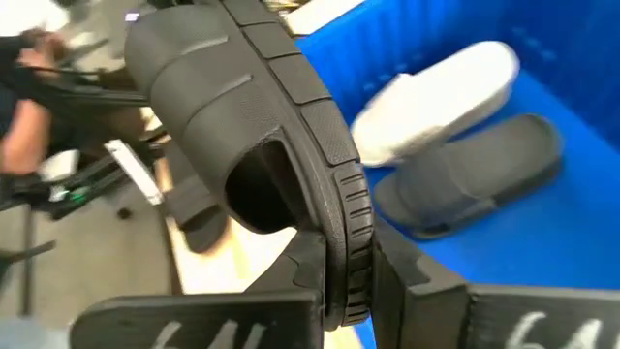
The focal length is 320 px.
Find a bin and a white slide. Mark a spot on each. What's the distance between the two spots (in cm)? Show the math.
Bin: at (545, 242), depth ≈ 42.7 cm
White slide: at (431, 103), depth ≈ 43.4 cm
Offset across the image ≈ 24.6 cm
Depth offset = 43.4 - 42.7 = 0.7 cm
Straight-line distance = √(offset across the image² + depth offset²) = √(24.6² + 0.7²) = 24.6 cm
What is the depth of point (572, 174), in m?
0.451
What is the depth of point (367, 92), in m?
0.547
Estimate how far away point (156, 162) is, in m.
0.710
